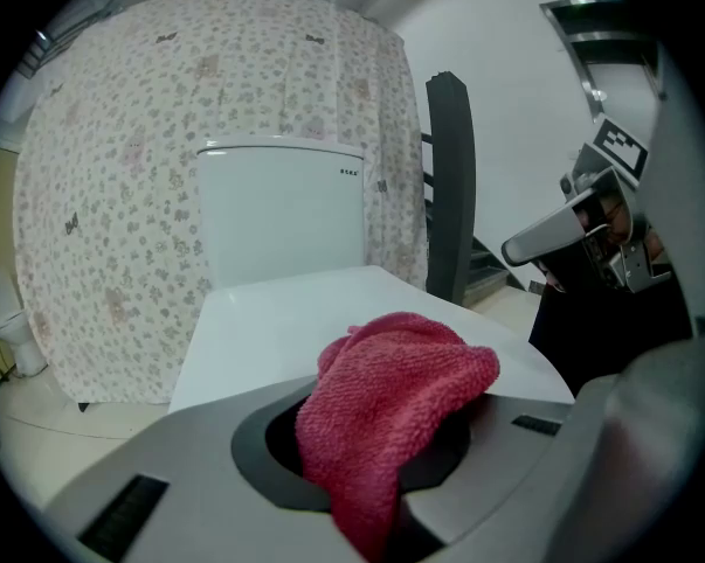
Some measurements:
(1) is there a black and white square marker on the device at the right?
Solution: yes, there is.
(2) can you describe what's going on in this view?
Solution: a reddish-pink fuzzy cloth is bunched up at the gripper, in front of a white surface. behind that there's a plain white panel with rounded corners and a big pale curtain with a small printed pattern. off to the right there's another metallic device with a black and white square marker on it.
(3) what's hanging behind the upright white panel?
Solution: a pale patterned curtain is hanging behind it.
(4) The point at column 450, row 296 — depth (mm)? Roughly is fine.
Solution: 784
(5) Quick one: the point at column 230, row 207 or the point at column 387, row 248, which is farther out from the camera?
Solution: point at column 387, row 248
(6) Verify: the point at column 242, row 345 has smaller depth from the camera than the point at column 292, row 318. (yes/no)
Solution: Yes.
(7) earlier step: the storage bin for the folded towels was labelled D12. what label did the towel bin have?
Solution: the towel bin was labelled D12.
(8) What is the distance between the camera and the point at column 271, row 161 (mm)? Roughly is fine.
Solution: 275
